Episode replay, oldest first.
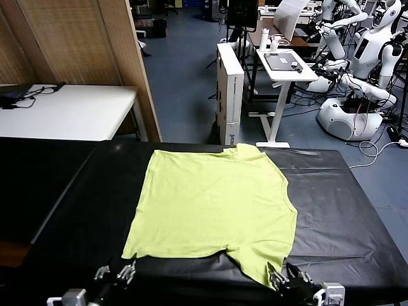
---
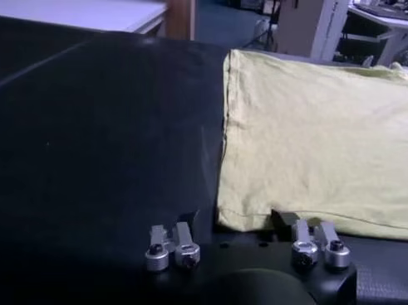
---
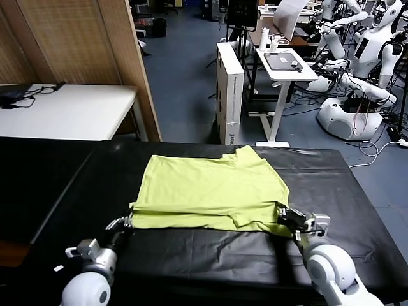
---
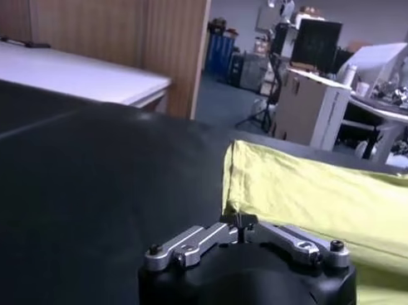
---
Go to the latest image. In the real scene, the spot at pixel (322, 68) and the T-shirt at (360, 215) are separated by 197.6 cm, point to point.
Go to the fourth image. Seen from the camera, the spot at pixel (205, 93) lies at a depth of 501.6 cm.
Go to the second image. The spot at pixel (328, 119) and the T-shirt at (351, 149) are 7.6 cm apart.
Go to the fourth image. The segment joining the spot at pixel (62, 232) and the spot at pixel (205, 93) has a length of 491.2 cm.
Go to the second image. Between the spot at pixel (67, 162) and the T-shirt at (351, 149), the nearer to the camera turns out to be the spot at pixel (67, 162).
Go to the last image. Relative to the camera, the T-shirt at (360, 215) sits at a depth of 34.0 cm.
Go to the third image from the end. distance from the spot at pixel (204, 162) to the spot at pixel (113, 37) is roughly 47.3 cm
